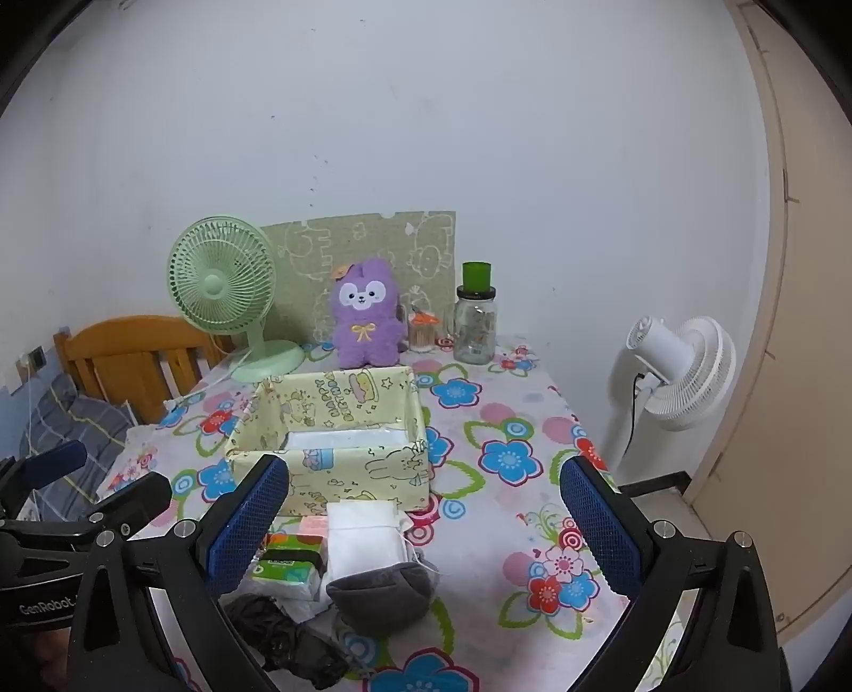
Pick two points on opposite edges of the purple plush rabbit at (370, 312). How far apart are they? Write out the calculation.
Physical size ≈ 12.3 cm
Opposite edges: (333, 315), (396, 310)
Size in the image = √((396 - 333)² + (315 - 310)²) = 63 px
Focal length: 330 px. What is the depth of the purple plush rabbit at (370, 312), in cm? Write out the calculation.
Distance = focal length × physical size / size in the image = 330 × 12.3 / 63 = 64.4 cm
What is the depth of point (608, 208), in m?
0.610
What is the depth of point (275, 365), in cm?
61.1
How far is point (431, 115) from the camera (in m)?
0.529
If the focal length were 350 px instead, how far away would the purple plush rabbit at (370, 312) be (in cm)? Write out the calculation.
Distance = focal length × physical size / size in the image = 350 × 12.3 / 63 = 68.3 cm
